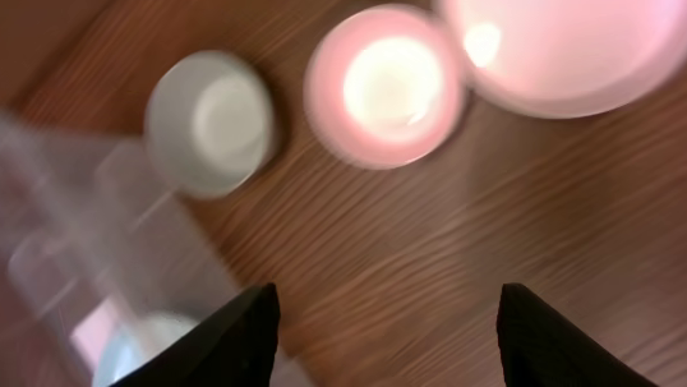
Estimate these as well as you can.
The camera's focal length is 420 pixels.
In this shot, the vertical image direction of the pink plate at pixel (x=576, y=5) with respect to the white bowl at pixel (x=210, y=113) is up.
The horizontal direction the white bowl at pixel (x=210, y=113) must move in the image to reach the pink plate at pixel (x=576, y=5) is right.
